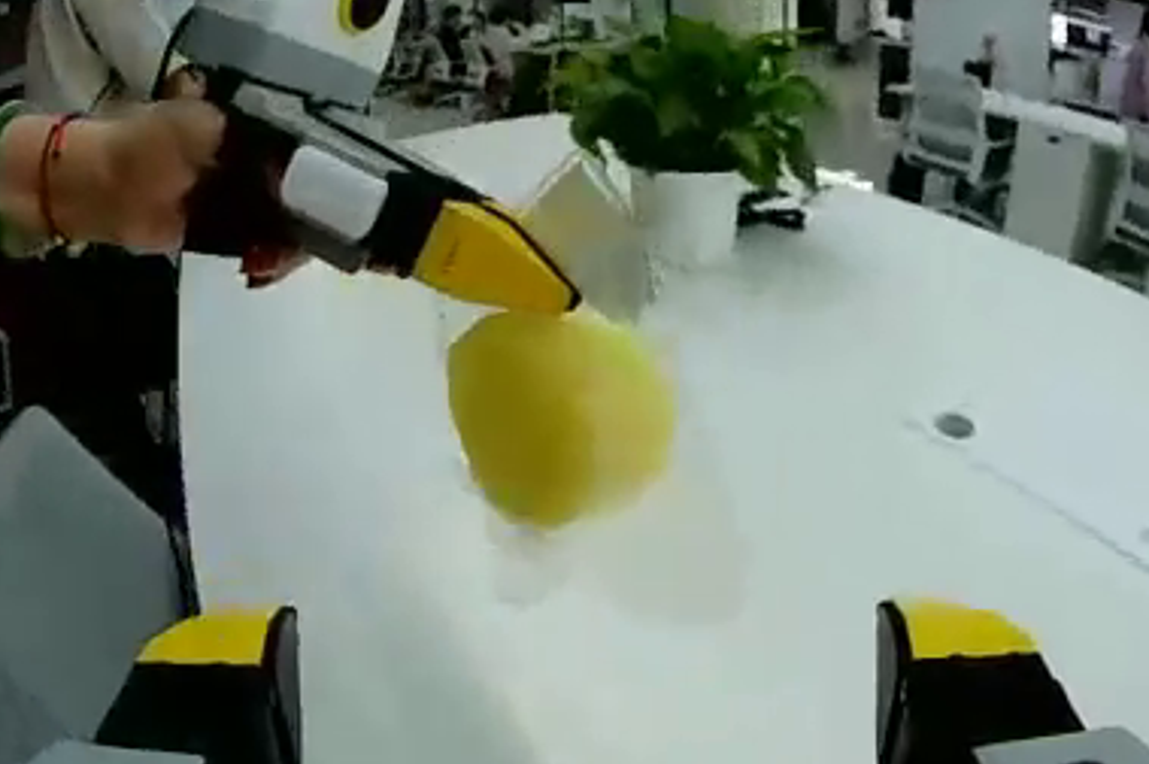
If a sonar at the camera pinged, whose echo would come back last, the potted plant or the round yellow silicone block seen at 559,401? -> the potted plant
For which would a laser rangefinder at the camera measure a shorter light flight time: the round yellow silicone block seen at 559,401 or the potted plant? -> the round yellow silicone block
